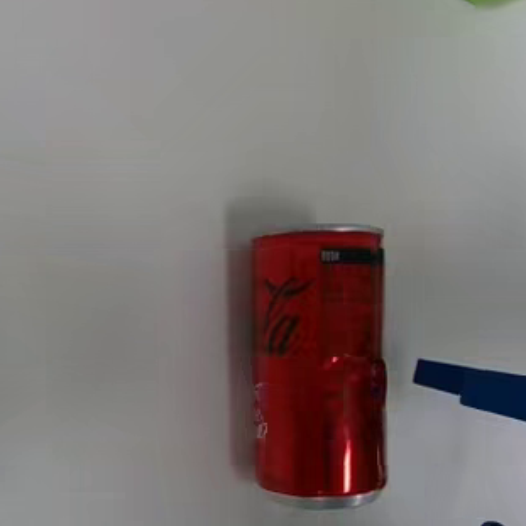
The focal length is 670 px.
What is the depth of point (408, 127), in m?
0.35
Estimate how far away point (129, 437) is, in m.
0.25
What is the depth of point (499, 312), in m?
0.41
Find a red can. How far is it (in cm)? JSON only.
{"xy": [318, 374], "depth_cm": 24.6}
